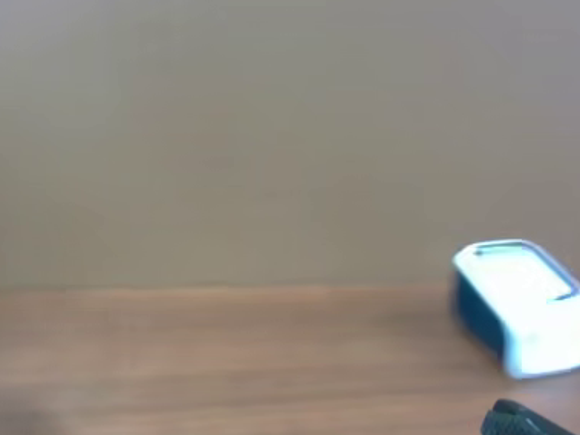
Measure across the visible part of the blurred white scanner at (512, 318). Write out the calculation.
Physical size ≈ 10.7 cm
Edge pixels: (484, 345), (566, 269)
Apparent size = √((566 − 484)² + (345 − 269)²) = 112 px
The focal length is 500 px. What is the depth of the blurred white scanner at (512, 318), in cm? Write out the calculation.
Depth = focal length × physical size / apparent size = 500 × 10.7 / 112 = 47.8 cm
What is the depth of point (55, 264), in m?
0.650
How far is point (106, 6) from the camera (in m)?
0.536
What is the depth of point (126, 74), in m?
0.562
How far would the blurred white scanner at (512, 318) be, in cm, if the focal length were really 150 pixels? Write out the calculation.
Depth = focal length × physical size / apparent size = 150 × 10.7 / 112 = 14.3 cm
